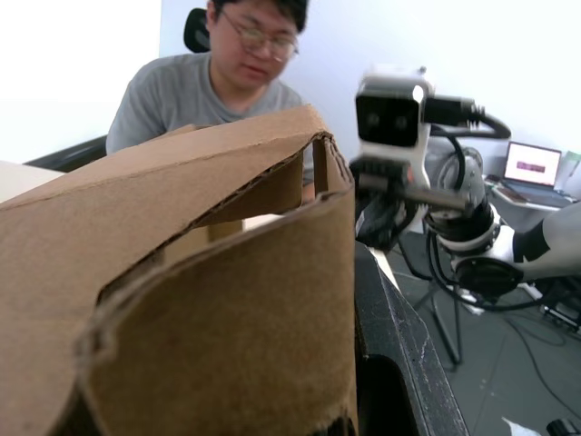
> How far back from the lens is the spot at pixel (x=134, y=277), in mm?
54 mm
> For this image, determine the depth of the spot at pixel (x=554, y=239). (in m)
0.324 m
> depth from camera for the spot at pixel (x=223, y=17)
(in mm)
694 mm
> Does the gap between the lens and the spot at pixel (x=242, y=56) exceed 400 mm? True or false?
True
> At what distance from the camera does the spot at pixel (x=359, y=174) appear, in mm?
233 mm
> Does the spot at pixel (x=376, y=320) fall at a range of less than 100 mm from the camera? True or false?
True
